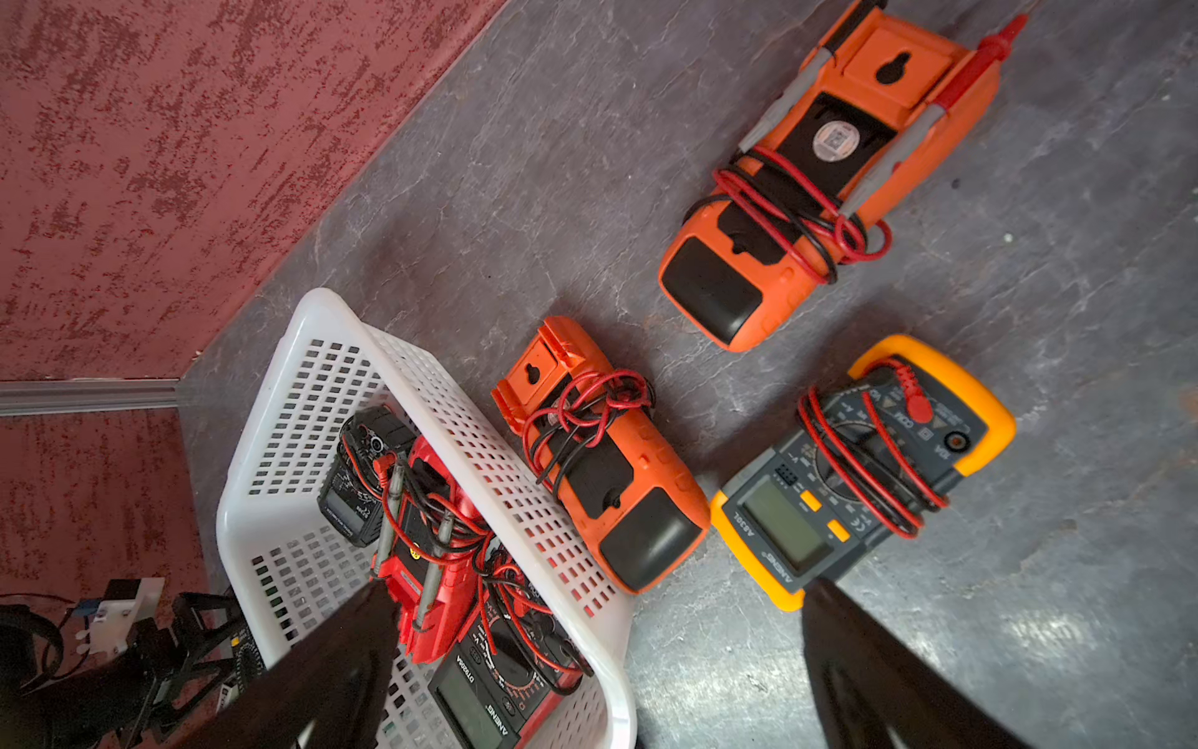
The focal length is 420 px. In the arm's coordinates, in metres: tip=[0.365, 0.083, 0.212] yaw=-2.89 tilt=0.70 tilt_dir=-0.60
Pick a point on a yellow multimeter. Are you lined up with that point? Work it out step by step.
Yellow multimeter: at (800, 513)
Spot straight below the gripper: (736, 473)
Error right in the picture ≈ 0.033 m
Error up in the picture ≈ -0.016 m
Picture right, in the arm's axes = (cos(yaw), sin(yaw)) = (cos(-2.89), sin(-2.89)) = (-0.969, -0.249)
Picture up, in the arm's axes = (-sin(yaw), cos(yaw)) = (0.249, -0.969)
Move = error right · picture right + error up · picture up = 0.033 · (-0.969, -0.249) + (-0.016) · (0.249, -0.969) = (-0.036, 0.007) m
Goal = tip + move = (0.365, 0.083) + (-0.036, 0.007) = (0.329, 0.090) m
Length of the move = √((-0.036)² + 0.007²) = 0.037 m
Lined up (within 0.02 m)? 0.037 ≥ 0.02, so no
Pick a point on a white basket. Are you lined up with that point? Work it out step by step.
White basket: at (343, 367)
Spot straight below the gripper: (736, 473)
Error right in the picture ≈ -0.320 m
Error up in the picture ≈ 0.059 m
Picture right, in the arm's axes = (cos(yaw), sin(yaw)) = (cos(-2.89), sin(-2.89)) = (-0.969, -0.249)
Picture up, in the arm's axes = (-sin(yaw), cos(yaw)) = (0.249, -0.969)
Move = error right · picture right + error up · picture up = -0.320 · (-0.969, -0.249) + 0.059 · (0.249, -0.969) = (0.325, 0.023) m
Goal = tip + move = (0.365, 0.083) + (0.325, 0.023) = (0.690, 0.106) m
Length of the move = √(0.325² + 0.023²) = 0.326 m
Lined up (within 0.02 m)? 0.326 ≥ 0.02, so no
